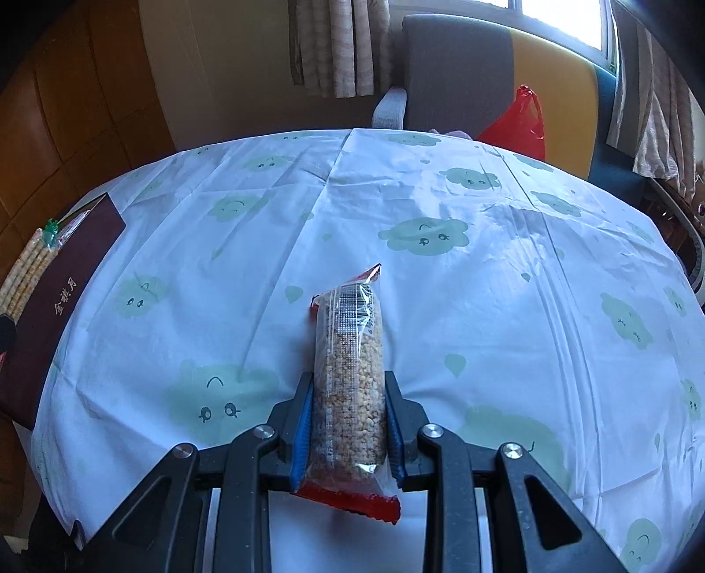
Can you tell if the point at (505, 123) is more than 18 centimetres away from the camera? (Y/N)
Y
Compare the point at (264, 234) with the grain bar at (350, 373): which one is closer to the camera?
the grain bar at (350, 373)
how far is the grain bar at (350, 373) from the point at (505, 123) in real life
66.3 centimetres
Need to know if the point at (250, 223) is further from the camera than the point at (205, 280). (Y/N)
Y
Which of the two, the point at (193, 340) or the point at (554, 445), is further from the camera?
the point at (193, 340)
Estimate depth: the point at (564, 363).
11.6 centimetres
